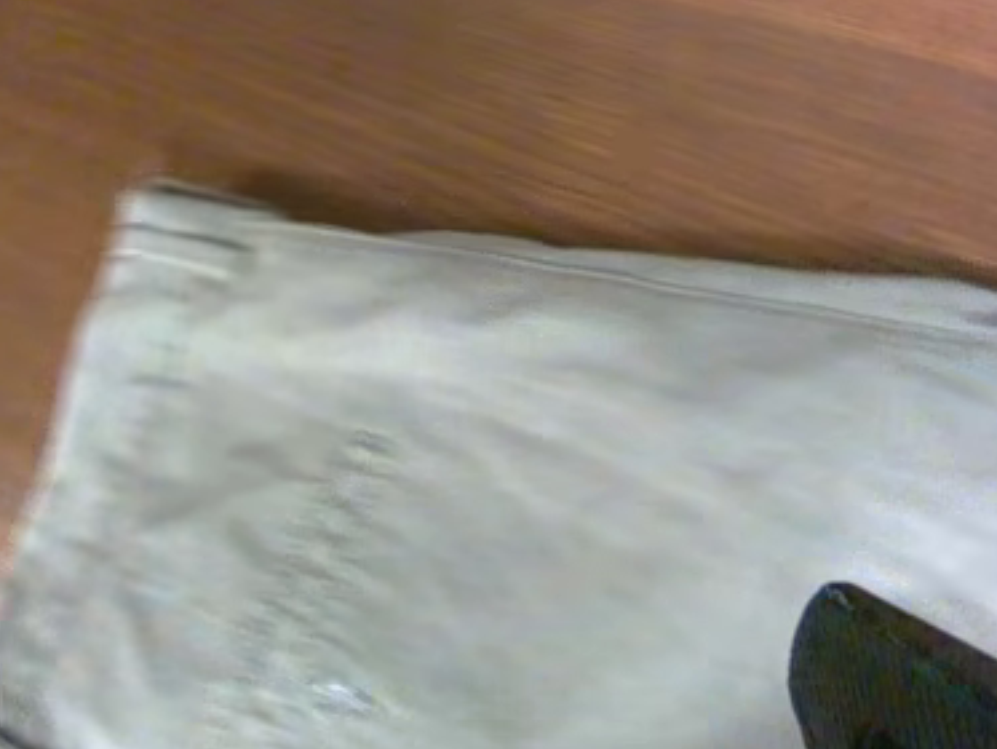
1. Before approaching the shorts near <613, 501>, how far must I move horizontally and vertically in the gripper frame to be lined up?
6.6 centimetres to the right, 9.0 centimetres down
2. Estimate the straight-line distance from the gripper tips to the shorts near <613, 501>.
around 18.1 centimetres
